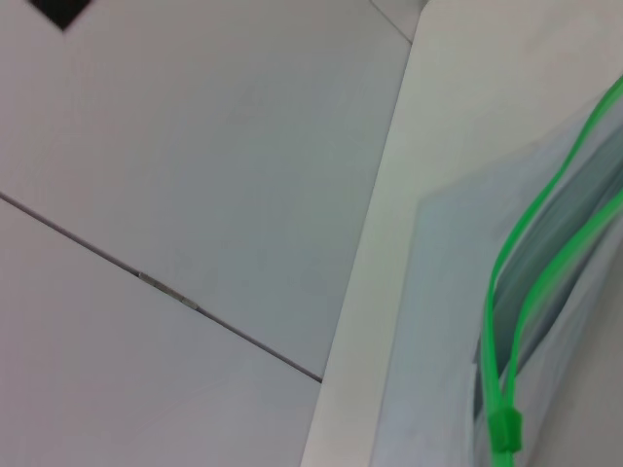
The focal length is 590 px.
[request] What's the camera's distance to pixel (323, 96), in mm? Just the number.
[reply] 554
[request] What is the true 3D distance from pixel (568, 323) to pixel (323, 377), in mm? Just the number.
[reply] 199
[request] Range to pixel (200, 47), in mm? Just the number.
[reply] 455
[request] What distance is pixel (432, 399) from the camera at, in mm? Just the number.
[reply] 375
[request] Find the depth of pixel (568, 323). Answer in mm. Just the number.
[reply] 334
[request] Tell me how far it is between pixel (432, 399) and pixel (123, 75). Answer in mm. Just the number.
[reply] 293
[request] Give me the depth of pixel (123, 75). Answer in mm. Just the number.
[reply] 401
